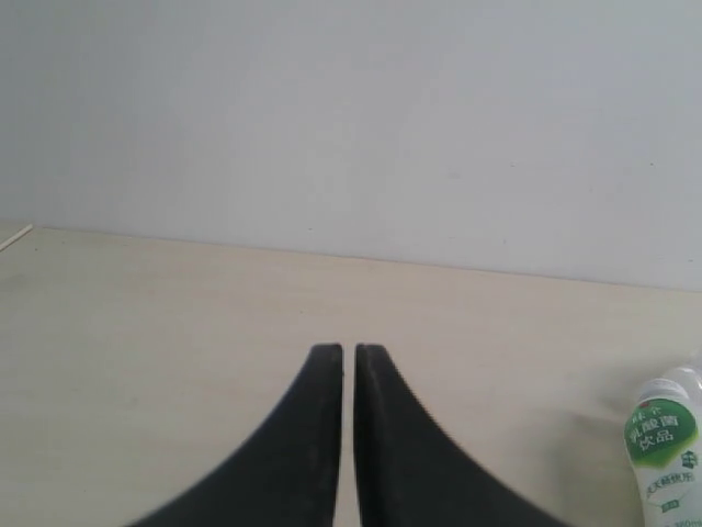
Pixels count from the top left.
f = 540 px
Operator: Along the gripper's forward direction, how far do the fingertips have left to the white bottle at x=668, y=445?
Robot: 19 centimeters
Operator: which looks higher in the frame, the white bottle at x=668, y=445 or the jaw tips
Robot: the jaw tips
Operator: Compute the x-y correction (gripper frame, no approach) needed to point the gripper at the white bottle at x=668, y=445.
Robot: right: 21 centimeters; down: 18 centimeters
